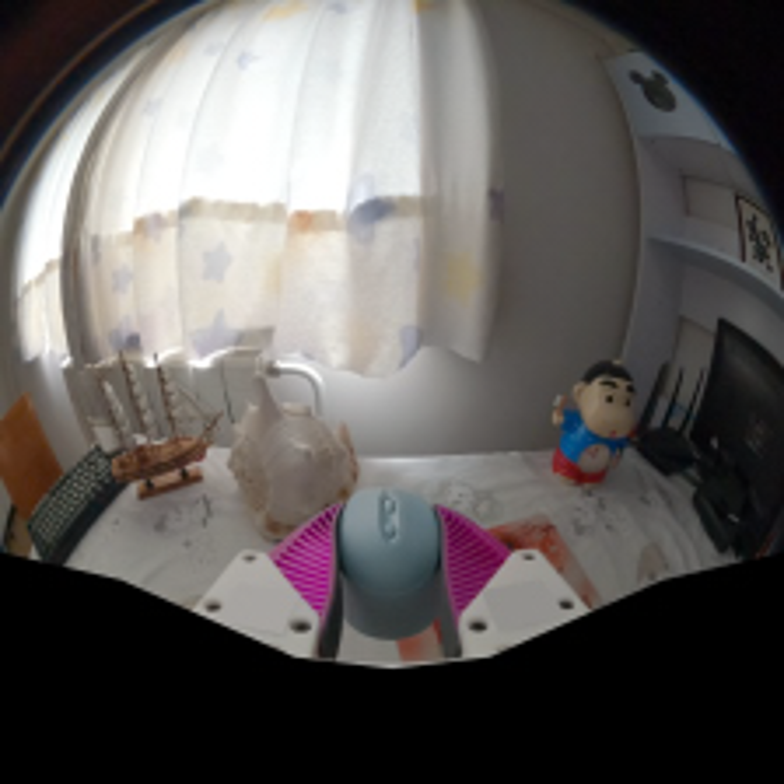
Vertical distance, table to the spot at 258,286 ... 9.8 inches.
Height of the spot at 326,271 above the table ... 11.3 inches.
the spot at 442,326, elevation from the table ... 7.1 inches.
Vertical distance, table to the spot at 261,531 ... 0.0 inches.
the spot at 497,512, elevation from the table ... 0.0 inches.
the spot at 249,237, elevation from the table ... 14.2 inches.
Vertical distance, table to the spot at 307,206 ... 16.1 inches.
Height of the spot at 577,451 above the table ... 2.6 inches.
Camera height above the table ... 13.2 inches.
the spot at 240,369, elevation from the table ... 3.5 inches.
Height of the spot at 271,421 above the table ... 5.2 inches.
